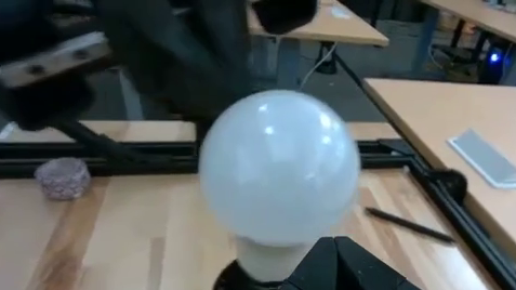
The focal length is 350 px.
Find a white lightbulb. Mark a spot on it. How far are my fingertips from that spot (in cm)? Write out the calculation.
Where the fingertips would meet: pixel (345, 252), depth ~ 10.9 cm
White lightbulb: pixel (280, 160), depth ~ 11.6 cm
Forward = object depth - fingertip depth = 11.6 - 10.9 = 0.7 cm
Right of the fingertips ~ -2.0 cm
Down from the fingertips ~ -2.9 cm
Total distance = sqrt(forward**2 + right**2 + down**2) = sqrt(0.7**2 + (-2.0)**2 + (-2.9)**2) = 3.6 cm
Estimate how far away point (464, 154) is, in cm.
72.1
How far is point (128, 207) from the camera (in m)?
0.49
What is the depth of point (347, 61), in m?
3.43
